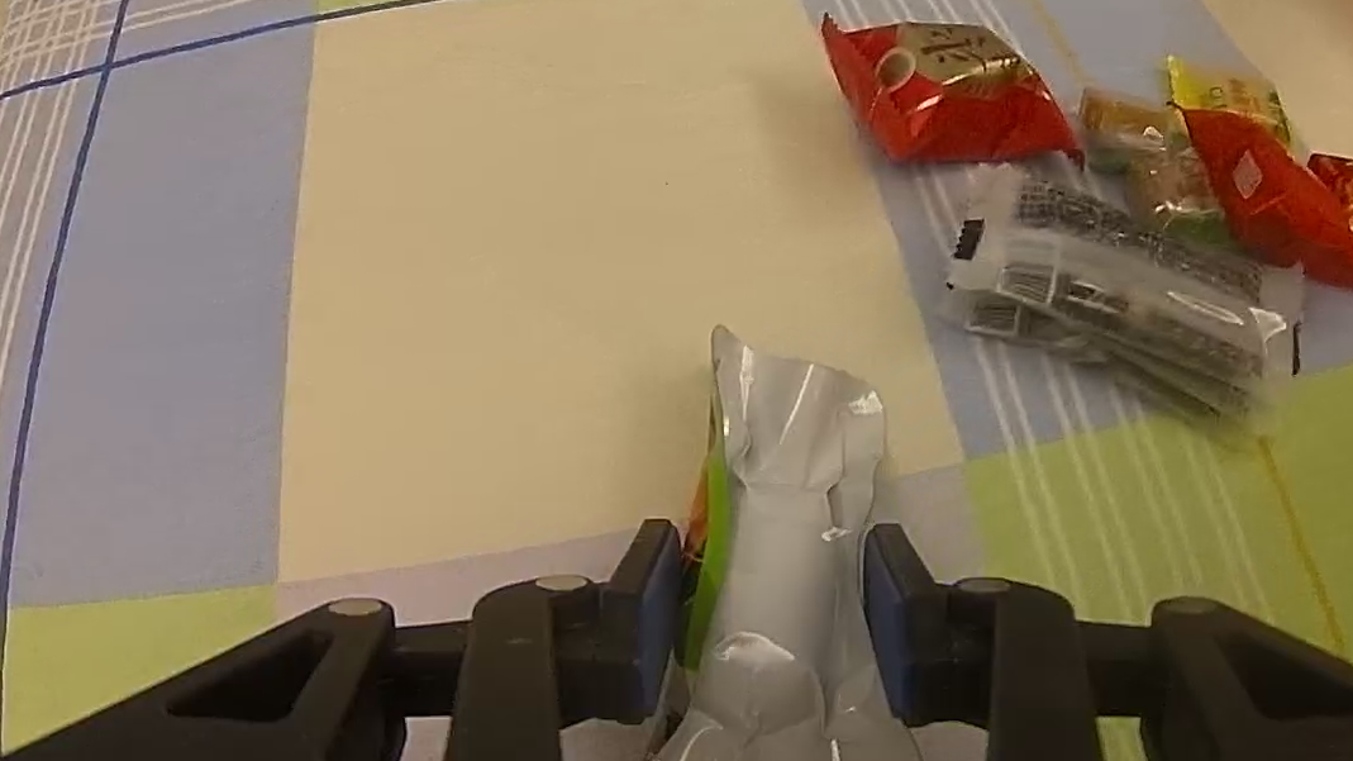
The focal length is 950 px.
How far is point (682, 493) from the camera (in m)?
0.189
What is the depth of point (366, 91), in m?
0.241
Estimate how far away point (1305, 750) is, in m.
0.061
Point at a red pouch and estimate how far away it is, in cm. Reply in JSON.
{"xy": [937, 93], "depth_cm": 21.5}
